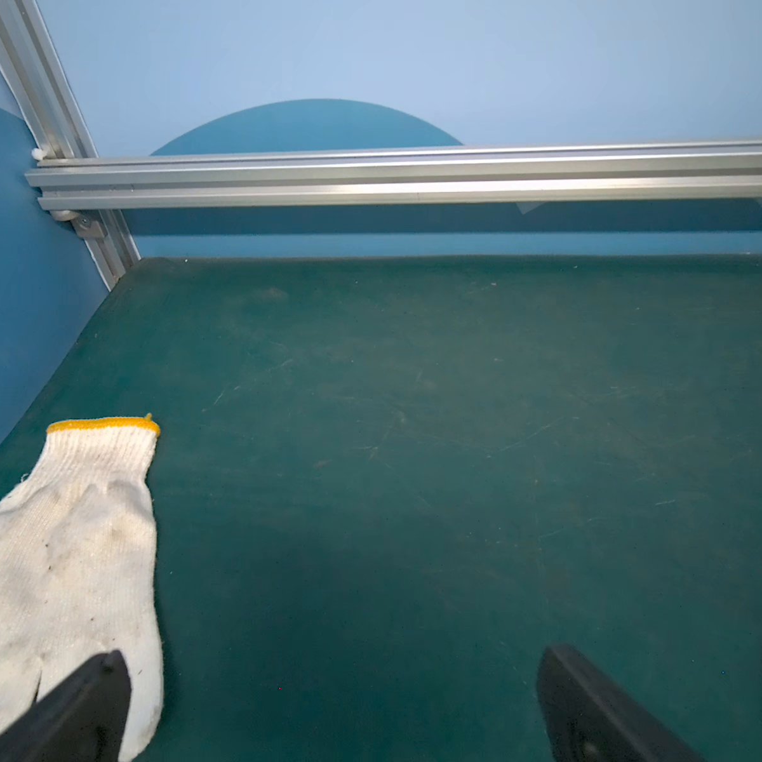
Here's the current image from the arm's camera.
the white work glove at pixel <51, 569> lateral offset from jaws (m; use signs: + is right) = -0.145
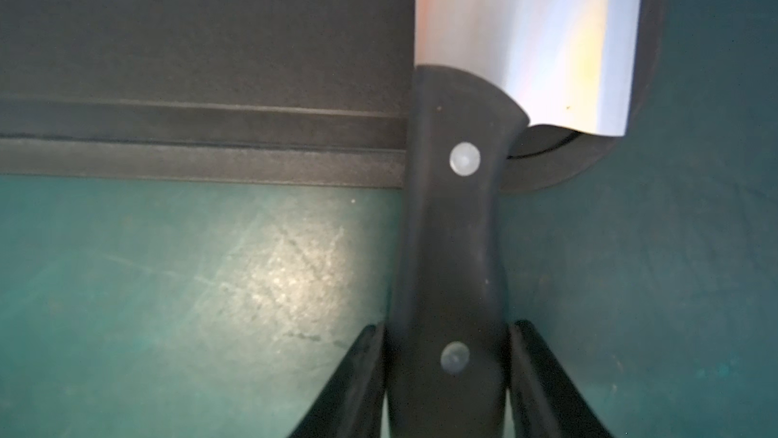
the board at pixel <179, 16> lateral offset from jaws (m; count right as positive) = -0.078
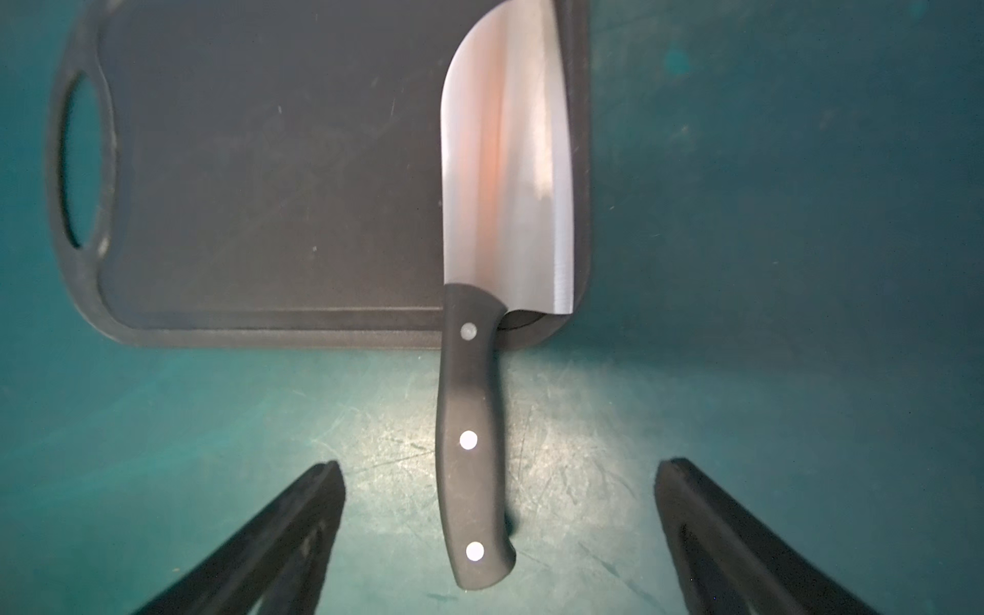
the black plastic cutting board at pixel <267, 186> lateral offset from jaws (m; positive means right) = -0.132
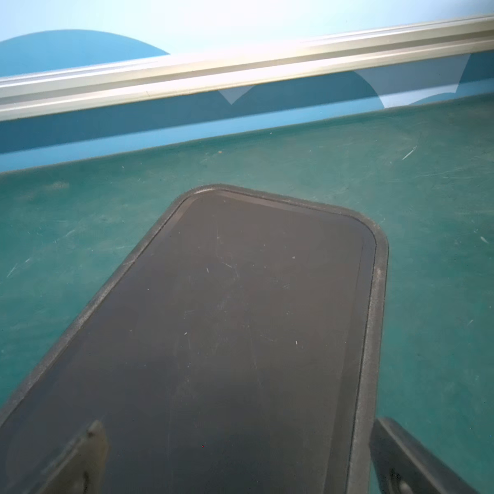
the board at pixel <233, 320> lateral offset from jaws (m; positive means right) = -0.004
